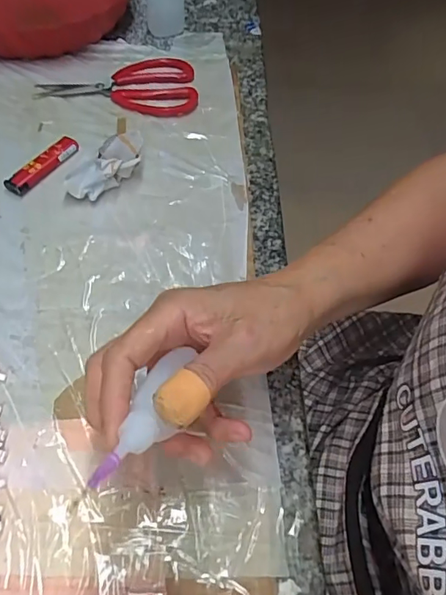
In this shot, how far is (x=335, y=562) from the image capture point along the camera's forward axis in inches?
13.20

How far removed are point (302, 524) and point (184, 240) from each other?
0.715ft

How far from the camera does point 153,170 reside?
1.419 feet

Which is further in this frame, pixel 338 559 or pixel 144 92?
pixel 144 92

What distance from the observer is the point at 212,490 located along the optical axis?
0.289 metres

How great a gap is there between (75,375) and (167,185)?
0.618 ft

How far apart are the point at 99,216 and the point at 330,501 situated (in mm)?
283

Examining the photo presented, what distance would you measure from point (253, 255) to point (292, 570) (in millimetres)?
220

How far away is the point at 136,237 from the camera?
0.388 m

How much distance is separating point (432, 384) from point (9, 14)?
704 mm

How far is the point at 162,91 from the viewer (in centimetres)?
49.8

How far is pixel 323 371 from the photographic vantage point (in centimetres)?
43.1

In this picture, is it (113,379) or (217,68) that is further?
(217,68)

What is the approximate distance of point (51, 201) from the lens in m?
0.396

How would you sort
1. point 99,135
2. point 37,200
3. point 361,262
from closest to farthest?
point 361,262, point 37,200, point 99,135

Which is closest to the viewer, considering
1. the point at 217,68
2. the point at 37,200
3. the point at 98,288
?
the point at 98,288

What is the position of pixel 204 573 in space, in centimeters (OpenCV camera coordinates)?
(-1.0, 14.7, 26.7)

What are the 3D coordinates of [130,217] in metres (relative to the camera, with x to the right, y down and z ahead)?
(-0.078, -0.067, 0.398)

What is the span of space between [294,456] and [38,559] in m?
0.157

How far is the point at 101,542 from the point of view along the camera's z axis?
0.267 m

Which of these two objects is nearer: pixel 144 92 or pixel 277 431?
pixel 277 431

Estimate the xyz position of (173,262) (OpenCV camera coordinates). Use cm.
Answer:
(-3.9, -2.8, 37.9)

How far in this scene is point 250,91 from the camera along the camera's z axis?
0.535 metres
